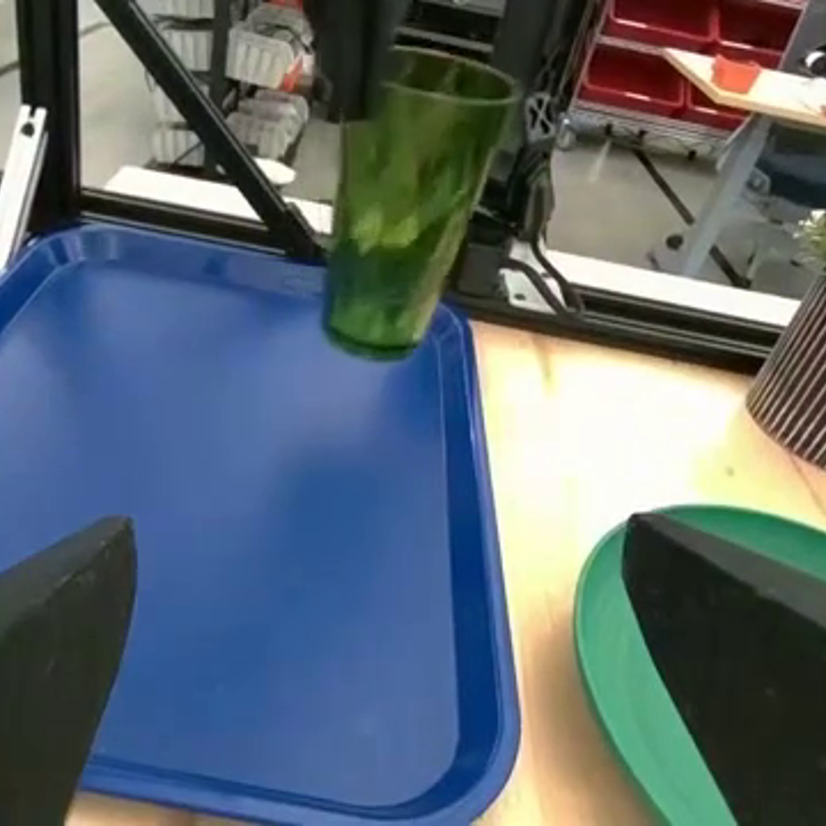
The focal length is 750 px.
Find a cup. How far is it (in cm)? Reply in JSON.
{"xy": [423, 147], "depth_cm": 35.9}
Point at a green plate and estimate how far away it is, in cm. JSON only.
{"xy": [636, 712], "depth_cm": 34.3}
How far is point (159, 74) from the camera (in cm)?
55.3
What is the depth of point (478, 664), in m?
0.338
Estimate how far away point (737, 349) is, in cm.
61.6
